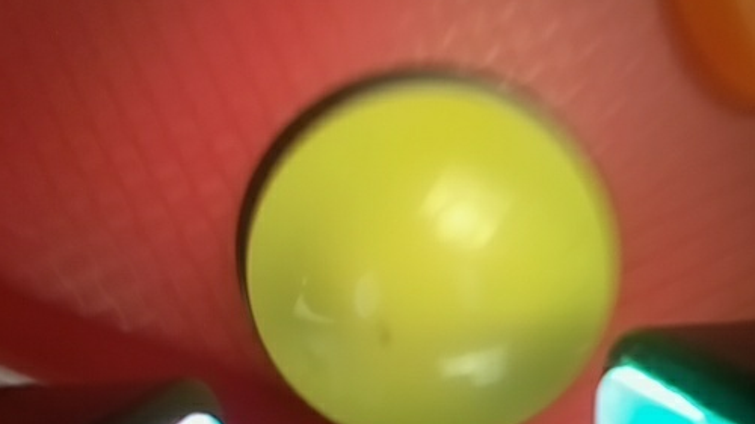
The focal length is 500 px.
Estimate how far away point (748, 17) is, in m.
0.108
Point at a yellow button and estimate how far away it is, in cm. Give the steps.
Location: (434, 260)
Endpoints: (299, 394), (560, 132)
Apparent size = sqrt((560 - 299)^2 + (394 - 132)^2) = 370 px
Physical size: about 7.1 cm
Depth = focal length * physical size / apparent size = 500 * 7.1 / 370 = 9.6 cm
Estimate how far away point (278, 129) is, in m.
0.120
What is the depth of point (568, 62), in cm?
12.4
